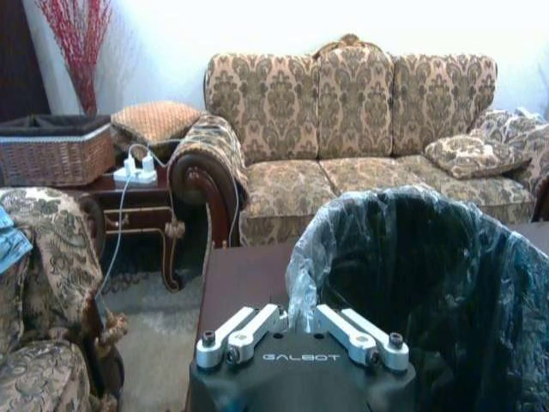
### What depth would a depth sensor at the camera report for the surface at (54, 356)?
Options: 0.7 meters | 0.3 meters
0.7 meters

### how far away is the surface at (220, 43) from the camera in this shot
Options: 3.3 meters | 1.2 meters | 2.0 meters
2.0 meters

### camera to the surface at (177, 301) distance pls
Options: 2.8 meters | 1.5 meters
1.5 meters

### Report the depth value at the surface at (109, 182).
Options: 0.8 meters | 1.4 meters | 2.5 meters | 4.5 meters
1.4 meters

